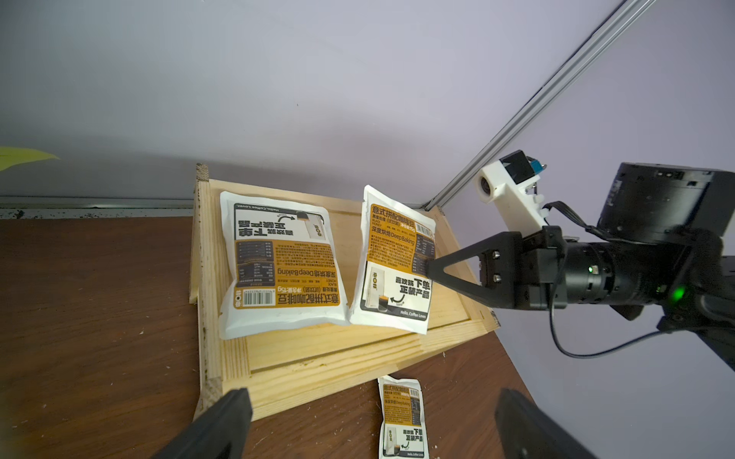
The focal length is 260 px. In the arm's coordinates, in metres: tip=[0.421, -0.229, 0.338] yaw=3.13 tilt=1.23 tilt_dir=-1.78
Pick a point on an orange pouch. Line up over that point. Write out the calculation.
Orange pouch: at (397, 258)
Where the gripper would land: (233, 450)
Gap right in the image ≈ 0.071 m
Gap up in the image ≈ 0.126 m
Image right, in the arm's axes = (cos(yaw), sin(yaw)) = (cos(3.13), sin(3.13)) = (-1.000, 0.012)
Image up, in the arm's axes = (-sin(yaw), cos(yaw)) = (-0.012, -1.000)
Move = gap right * image right + gap up * image up = 0.071 * (-1.000, 0.012) + 0.126 * (-0.012, -1.000) = (-0.073, -0.125) m
Goal = tip + move = (0.421, -0.229) + (-0.073, -0.125) = (0.348, -0.354) m
Length of the move = sqrt((-0.073)^2 + (-0.125)^2) = 0.145 m
Lined up already (within 0.02 m)? 0.145 >= 0.02, so no
